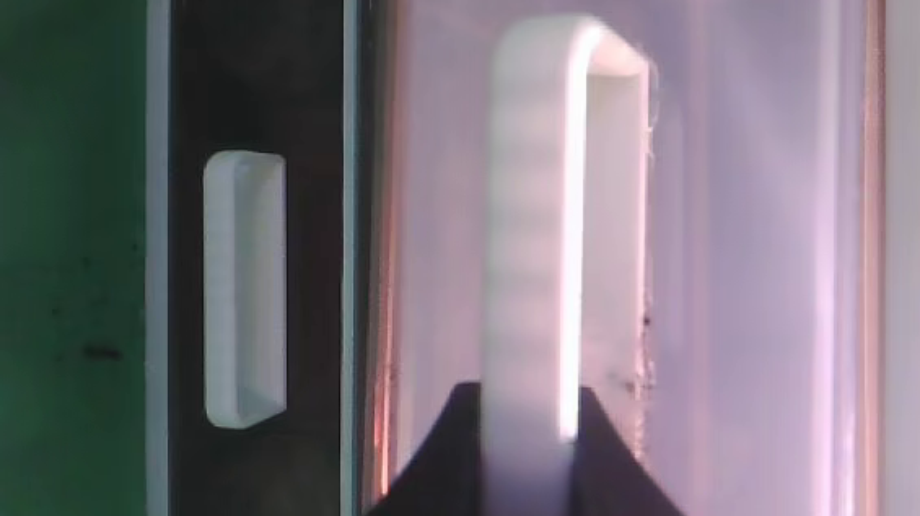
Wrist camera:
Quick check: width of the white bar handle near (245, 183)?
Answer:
About 29 mm.
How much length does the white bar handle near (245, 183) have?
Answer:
About 95 mm.
